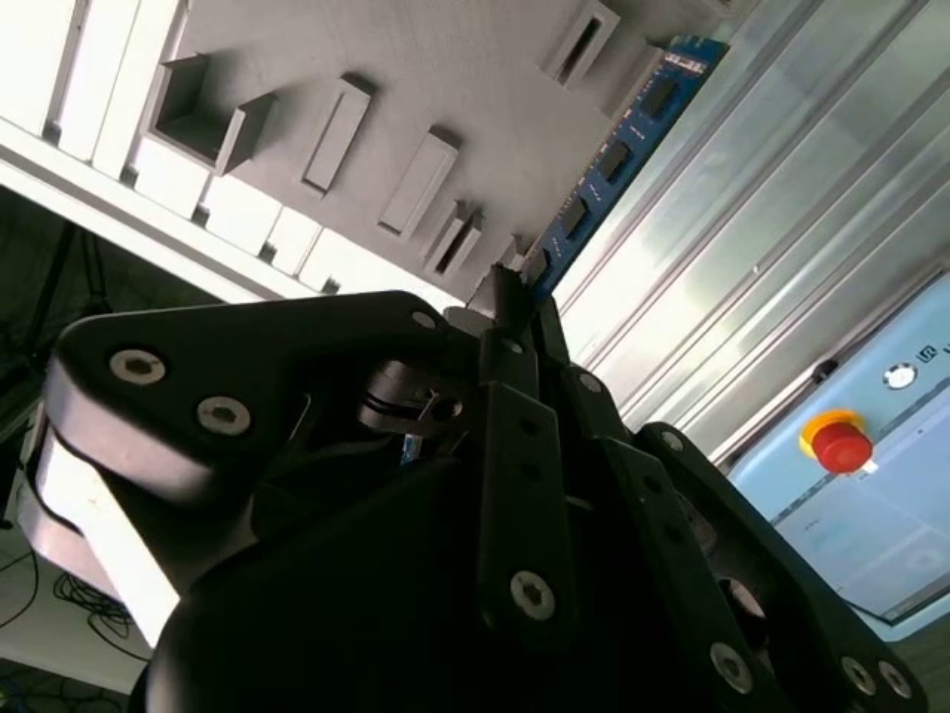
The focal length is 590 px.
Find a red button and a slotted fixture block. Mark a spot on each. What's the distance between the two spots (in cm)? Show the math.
Red button: pixel (842, 449), depth ≈ 33.1 cm
Slotted fixture block: pixel (218, 144), depth ≈ 27.7 cm
Gap in the image plane ≈ 36.4 cm
Depth gap = 33.1 − 27.7 = 5.4 cm
Total distance = √(gap in the image plane² + depth gap²) = √(36.4² + 5.4²) = 36.8 cm
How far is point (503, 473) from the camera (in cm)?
8.4
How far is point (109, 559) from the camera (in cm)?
7.4
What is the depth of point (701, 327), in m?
0.351
